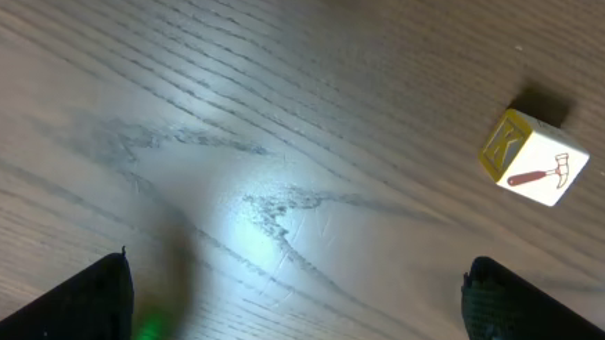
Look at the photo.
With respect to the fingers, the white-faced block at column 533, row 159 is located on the right.
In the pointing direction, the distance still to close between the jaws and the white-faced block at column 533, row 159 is 10.0 cm.
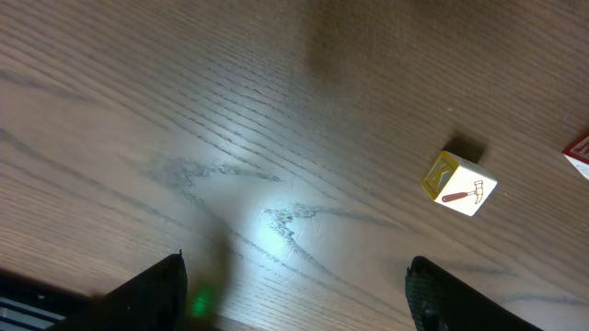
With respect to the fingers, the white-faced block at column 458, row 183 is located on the right.
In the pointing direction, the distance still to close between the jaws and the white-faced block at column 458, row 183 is 10.1 cm.
